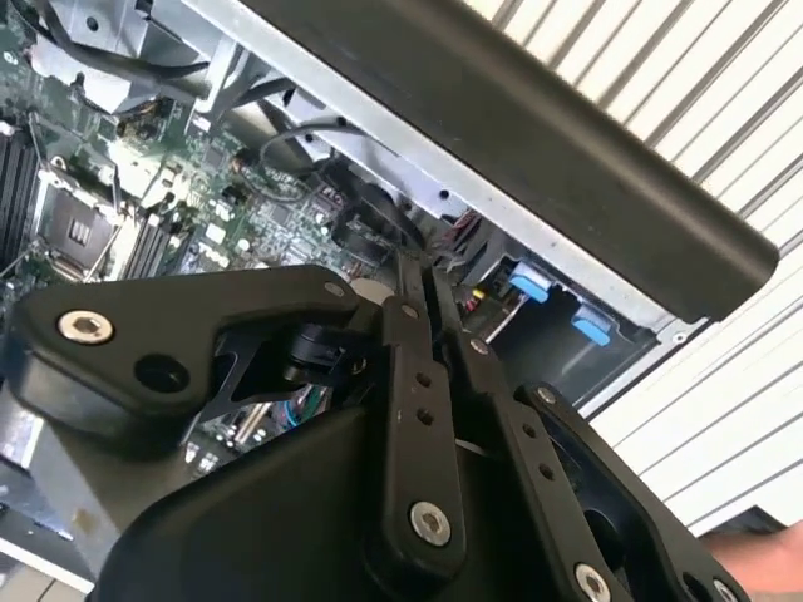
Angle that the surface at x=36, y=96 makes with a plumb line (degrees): 85
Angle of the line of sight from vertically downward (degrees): 32
